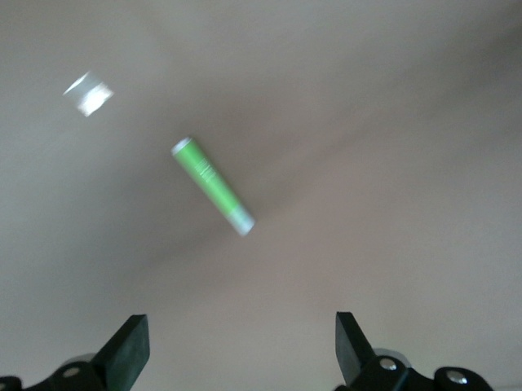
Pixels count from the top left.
(1) Please find the distance between the green pen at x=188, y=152 and the gripper's fingertips. Give it in centimetres.
Solution: 22.4 cm
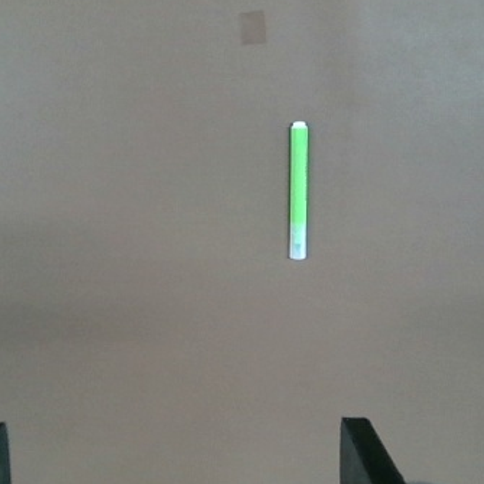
(2) Please find the distance between the green pen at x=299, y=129 and the gripper's fingertips. Give it in centimetres.
Solution: 40.6 cm
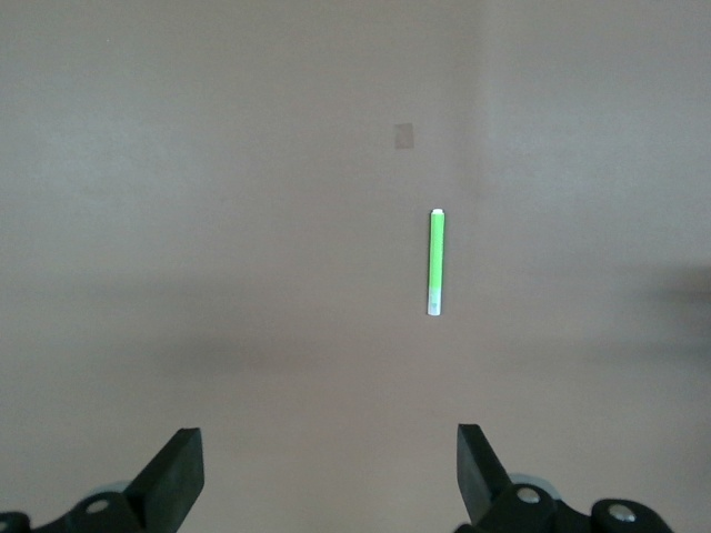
(3) Please find the distance between the green pen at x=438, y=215 and the gripper's fingertips. Give it in centimetres.
Solution: 40.1 cm
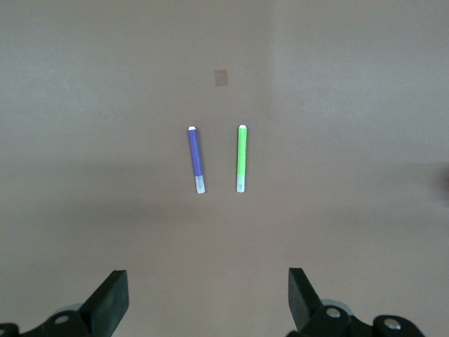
(4) Please find the distance between the green pen at x=242, y=129 and the gripper's fingertips. Give it in centimetres.
Solution: 39.1 cm
